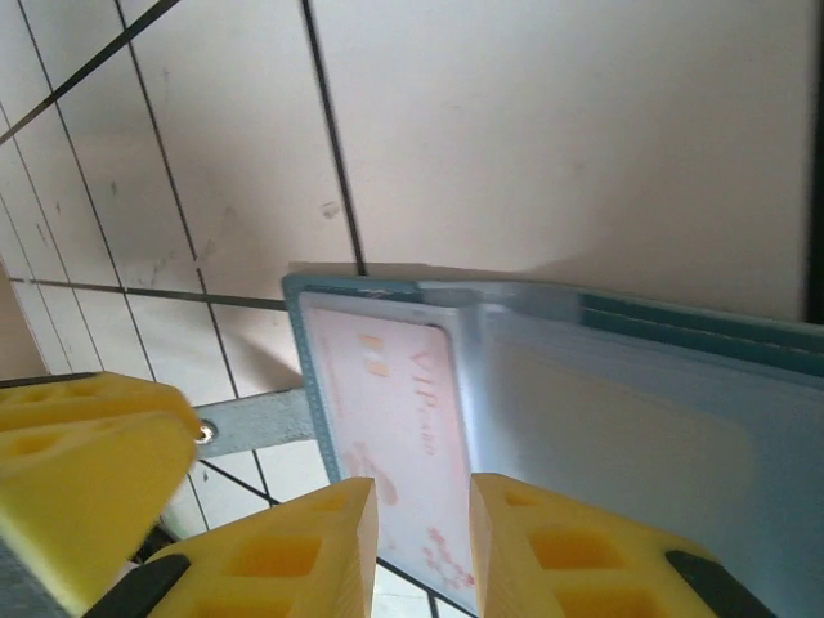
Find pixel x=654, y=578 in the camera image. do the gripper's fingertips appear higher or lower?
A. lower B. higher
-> B.
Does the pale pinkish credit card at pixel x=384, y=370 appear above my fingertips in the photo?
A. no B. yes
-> B.
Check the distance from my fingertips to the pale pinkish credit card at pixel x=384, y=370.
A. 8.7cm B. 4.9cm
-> B.
